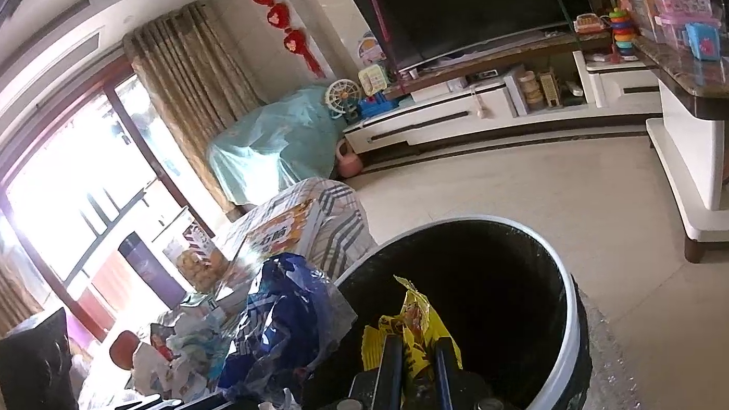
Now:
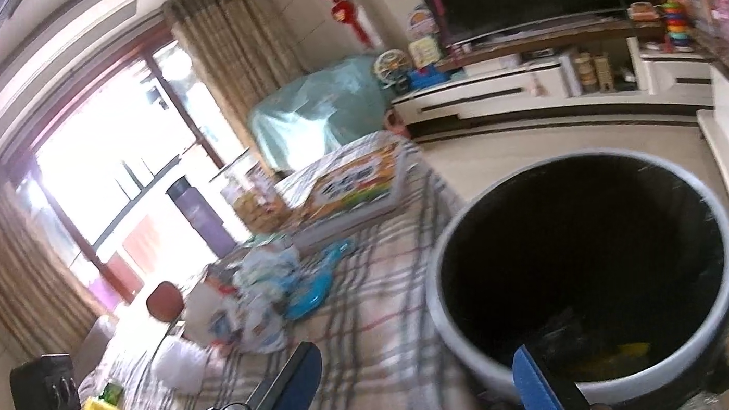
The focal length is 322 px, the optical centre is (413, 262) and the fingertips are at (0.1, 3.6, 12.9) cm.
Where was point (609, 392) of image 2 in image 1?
out of view
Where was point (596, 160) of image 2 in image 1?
[468, 225]
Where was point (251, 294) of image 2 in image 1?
[180, 357]
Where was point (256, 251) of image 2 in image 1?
[186, 315]
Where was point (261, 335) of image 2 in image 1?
[187, 394]
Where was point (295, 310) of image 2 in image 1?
[213, 372]
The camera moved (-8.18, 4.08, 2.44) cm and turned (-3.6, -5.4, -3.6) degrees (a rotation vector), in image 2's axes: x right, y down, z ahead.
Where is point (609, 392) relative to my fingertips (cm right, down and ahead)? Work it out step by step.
In image 1: out of view, so can't triangulate
Estimated depth ≈ 11.2 cm
Right of the camera ≈ 8.5 cm
Down from the camera ≈ 5.6 cm
Offset = (right, down, depth) - fingertips = (8.5, 5.6, 11.2) - (0.1, 3.6, 12.9) = (8.4, 2.0, -1.7) cm
Between the fingers? no
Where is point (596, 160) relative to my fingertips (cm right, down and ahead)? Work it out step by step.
In image 1: (468, 225)
Lens distortion: too large to triangulate
Estimated depth ≈ 22.2 cm
Right of the camera ≈ 14.9 cm
Down from the camera ≈ -8.3 cm
Offset = (right, down, depth) - fingertips = (14.9, -8.3, 22.2) - (0.1, 3.6, 12.9) = (14.8, -11.9, 9.3) cm
Between the fingers? no
